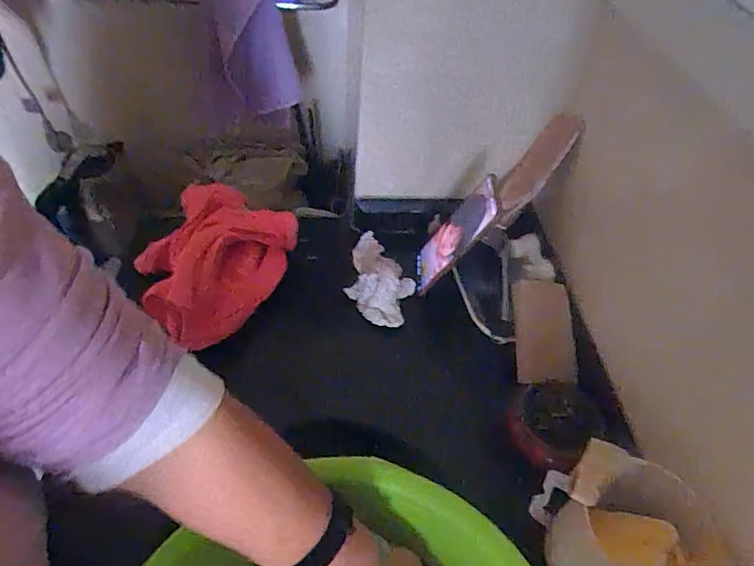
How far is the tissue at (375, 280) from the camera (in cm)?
60.3
